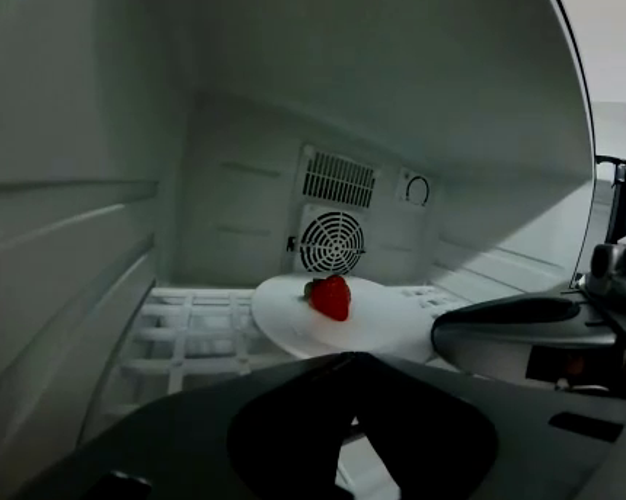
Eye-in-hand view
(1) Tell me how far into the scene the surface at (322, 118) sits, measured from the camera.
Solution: About 0.196 m.
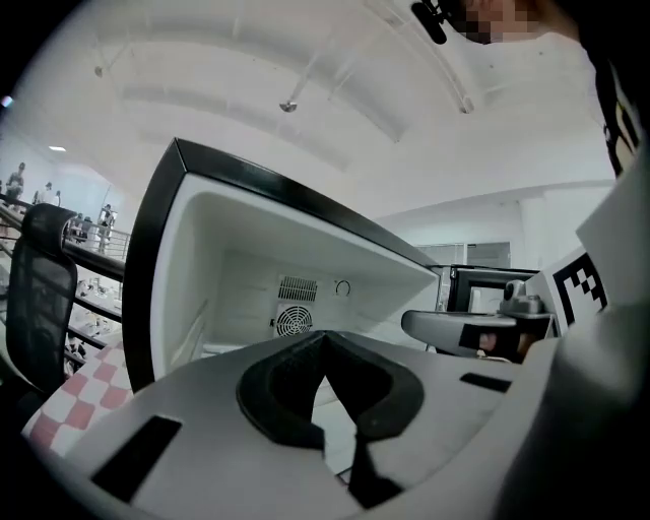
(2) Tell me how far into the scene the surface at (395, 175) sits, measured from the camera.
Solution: About 1.907 m.
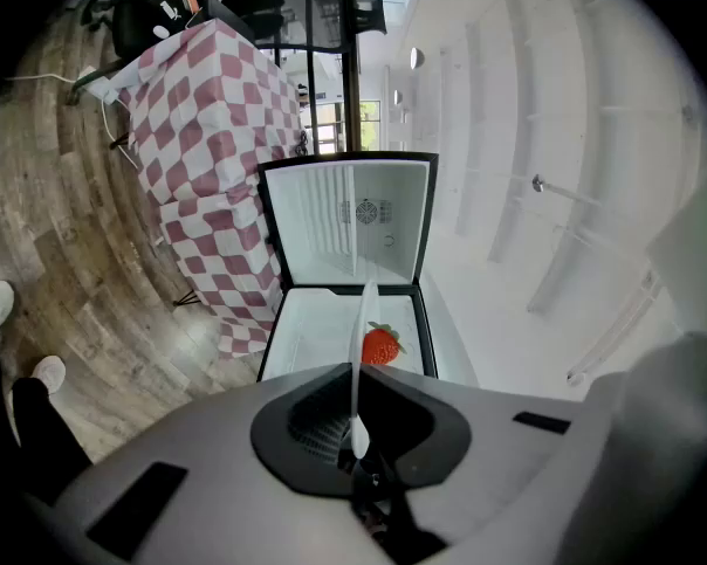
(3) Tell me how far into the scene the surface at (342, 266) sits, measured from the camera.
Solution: About 0.667 m.
